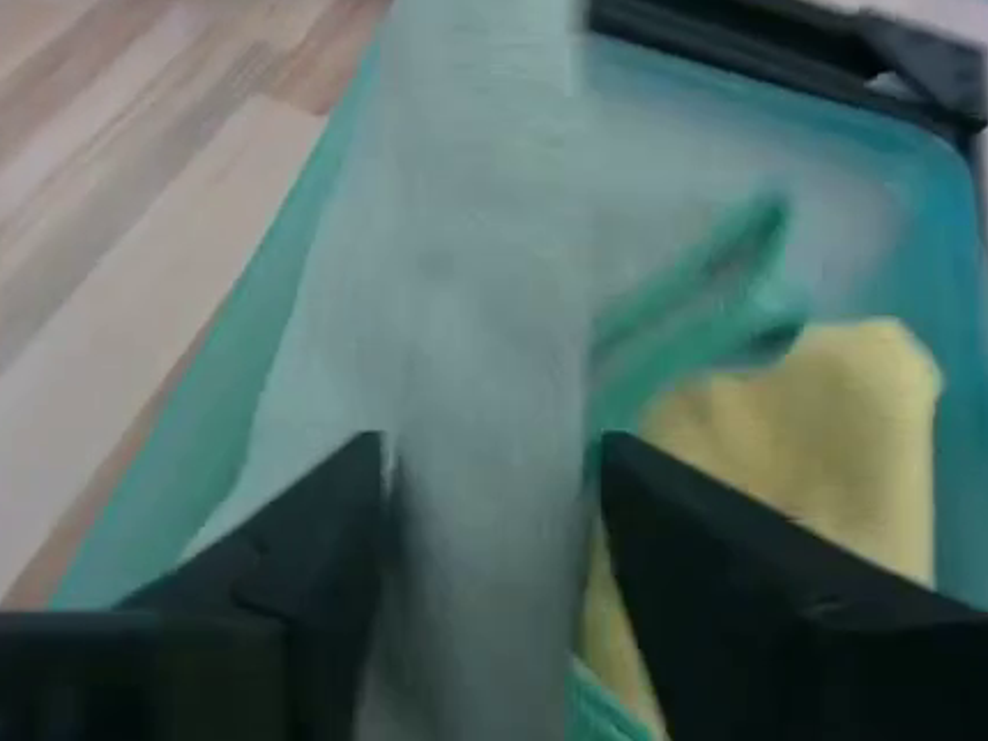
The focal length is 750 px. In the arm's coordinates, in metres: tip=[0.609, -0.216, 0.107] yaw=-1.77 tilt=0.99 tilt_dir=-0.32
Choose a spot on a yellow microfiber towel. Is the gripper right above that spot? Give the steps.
Yellow microfiber towel: at (786, 454)
Spot straight below the gripper: (472, 494)
Error right in the picture ≈ 0.086 m
Error up in the picture ≈ 0.032 m
Picture right, in the arm's axes = (cos(yaw), sin(yaw)) = (cos(-1.77), sin(-1.77)) = (-0.198, -0.980)
Picture up, in the arm's axes = (-sin(yaw), cos(yaw)) = (0.980, -0.198)
Move = error right · picture right + error up · picture up = 0.086 · (-0.198, -0.980) + 0.032 · (0.980, -0.198) = (0.014, -0.091) m
New position = tip + move = (0.609, -0.216) + (0.014, -0.091) = (0.623, -0.307) m
Distance to move = √(0.014² + (-0.091)²) = 0.092 m
Lined up (within 0.02 m)? 0.092 ≥ 0.02, so no
